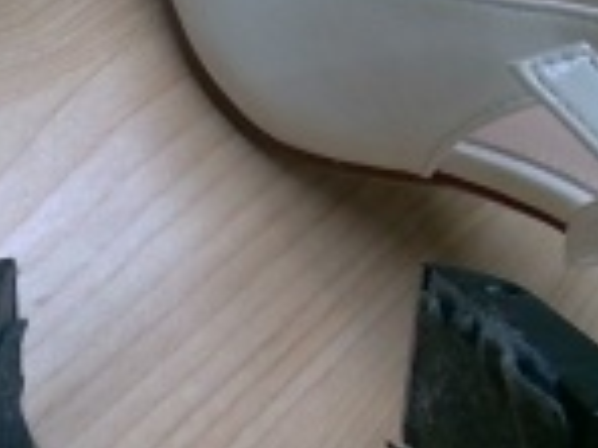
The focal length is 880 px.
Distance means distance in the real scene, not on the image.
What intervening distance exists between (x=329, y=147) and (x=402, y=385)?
5.1cm

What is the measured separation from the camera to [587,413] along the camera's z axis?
0.249 feet

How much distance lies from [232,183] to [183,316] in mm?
36

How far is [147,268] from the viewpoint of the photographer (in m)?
0.17

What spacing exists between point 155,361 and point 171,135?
5.2 cm

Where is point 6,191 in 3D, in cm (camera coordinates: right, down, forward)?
(-5.4, -0.6, 15.7)

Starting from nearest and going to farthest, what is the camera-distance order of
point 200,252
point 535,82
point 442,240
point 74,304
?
point 535,82 < point 74,304 < point 200,252 < point 442,240

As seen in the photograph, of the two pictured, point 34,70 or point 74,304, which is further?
point 34,70

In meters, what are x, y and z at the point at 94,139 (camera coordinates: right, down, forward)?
(-0.041, -0.017, 0.174)

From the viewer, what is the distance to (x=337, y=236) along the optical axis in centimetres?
19.6

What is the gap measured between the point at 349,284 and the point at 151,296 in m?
0.05

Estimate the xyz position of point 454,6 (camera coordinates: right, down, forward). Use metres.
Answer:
(0.025, -0.036, 0.157)

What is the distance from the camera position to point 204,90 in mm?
197

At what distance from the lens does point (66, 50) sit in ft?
0.60

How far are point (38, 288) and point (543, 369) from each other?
3.77 inches

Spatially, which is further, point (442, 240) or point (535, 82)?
point (442, 240)

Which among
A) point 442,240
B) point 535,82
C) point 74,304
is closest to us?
point 535,82

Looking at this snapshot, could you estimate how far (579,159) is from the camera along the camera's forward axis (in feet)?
0.55

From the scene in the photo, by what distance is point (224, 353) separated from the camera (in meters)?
0.17

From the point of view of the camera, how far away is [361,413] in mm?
176

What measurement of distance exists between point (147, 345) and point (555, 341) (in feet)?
0.28

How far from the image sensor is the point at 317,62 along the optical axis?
0.572 feet
